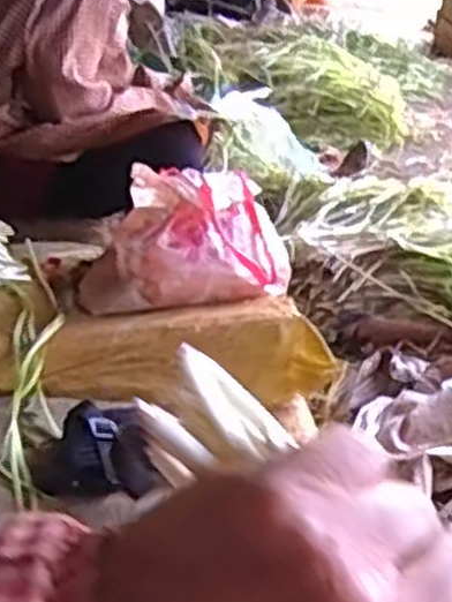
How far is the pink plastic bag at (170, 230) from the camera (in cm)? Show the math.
Endpoints: (82, 277), (290, 277)
Actual size ≈ 28.9 cm
Size in the image = 290 − 82 = 208 px
Focal length ≈ 920 px
Distance from the camera = focal length × actual size / size in the image = 920 × 28.9 / 208 = 127.8 cm
